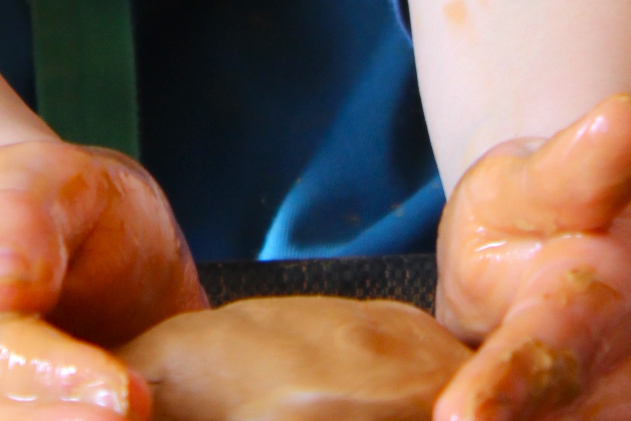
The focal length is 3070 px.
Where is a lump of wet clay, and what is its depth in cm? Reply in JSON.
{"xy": [295, 408], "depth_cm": 58.3}
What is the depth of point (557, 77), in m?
0.685
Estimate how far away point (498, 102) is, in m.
0.695
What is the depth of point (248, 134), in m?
0.901
